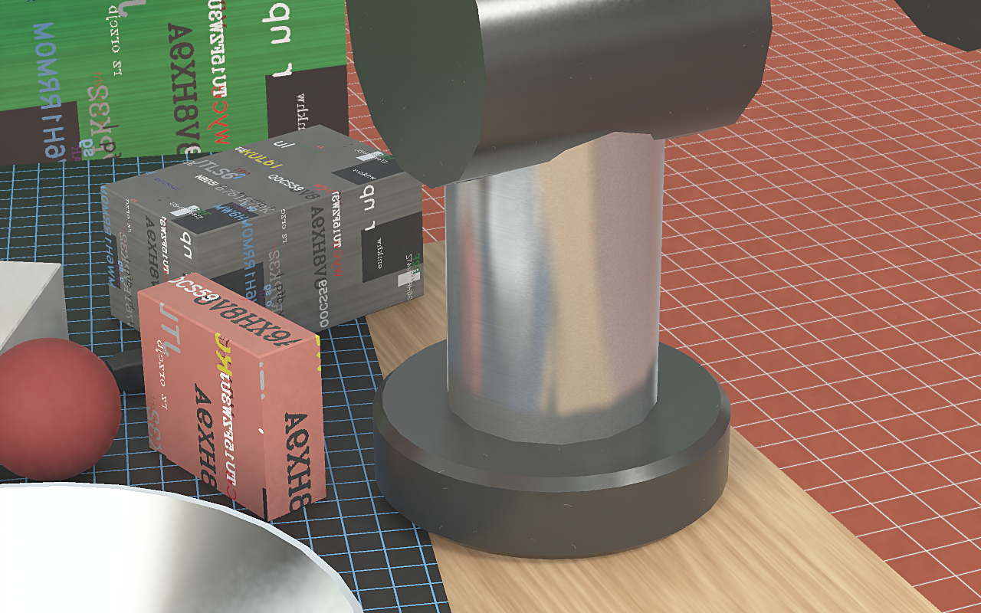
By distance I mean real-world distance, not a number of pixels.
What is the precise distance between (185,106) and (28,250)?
25.2cm

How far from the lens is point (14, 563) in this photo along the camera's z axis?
2.513 feet

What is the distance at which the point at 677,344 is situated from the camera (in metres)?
2.384

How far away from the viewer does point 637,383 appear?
0.824 m

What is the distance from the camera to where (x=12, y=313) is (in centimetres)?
91.7

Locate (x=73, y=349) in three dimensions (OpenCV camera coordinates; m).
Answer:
(-0.163, 0.017, 0.849)

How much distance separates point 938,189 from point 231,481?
208.1 cm

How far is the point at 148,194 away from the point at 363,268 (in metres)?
0.103

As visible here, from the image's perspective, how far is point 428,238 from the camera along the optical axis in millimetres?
2660

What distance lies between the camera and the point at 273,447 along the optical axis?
0.823 meters

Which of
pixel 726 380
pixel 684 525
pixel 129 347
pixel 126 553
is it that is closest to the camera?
pixel 126 553

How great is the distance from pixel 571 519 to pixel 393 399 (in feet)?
0.316

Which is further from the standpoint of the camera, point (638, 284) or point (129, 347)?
point (129, 347)

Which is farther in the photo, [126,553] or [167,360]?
[167,360]

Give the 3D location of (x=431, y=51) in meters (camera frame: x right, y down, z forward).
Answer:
(-0.021, -0.089, 0.753)

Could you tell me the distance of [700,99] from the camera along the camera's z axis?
2.544 ft

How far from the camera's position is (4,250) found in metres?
1.078
